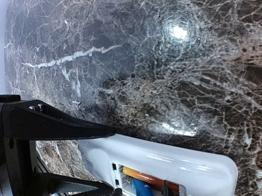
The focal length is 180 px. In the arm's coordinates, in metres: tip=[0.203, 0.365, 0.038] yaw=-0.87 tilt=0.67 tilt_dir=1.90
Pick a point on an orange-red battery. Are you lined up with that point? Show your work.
Orange-red battery: at (152, 179)
Where the gripper would land, going straight down: (144, 194)
Error right in the image ≈ 0.001 m
Error up in the image ≈ 0.007 m
Image right, in the arm's axes = (cos(yaw), sin(yaw)) = (cos(-0.87), sin(-0.87)) = (0.645, -0.764)
Image up, in the arm's axes = (-sin(yaw), cos(yaw)) = (0.764, 0.645)
Move = error right × image right + error up × image up = 0.001 × (0.645, -0.764) + 0.007 × (0.764, 0.645) = (0.006, 0.004) m
New position = tip + move = (0.203, 0.365) + (0.006, 0.004) = (0.209, 0.369) m
Length of the move = √(0.006² + 0.004²) = 0.007 m
Lined up (within 0.02 m)? 0.007 < 0.02, so yes
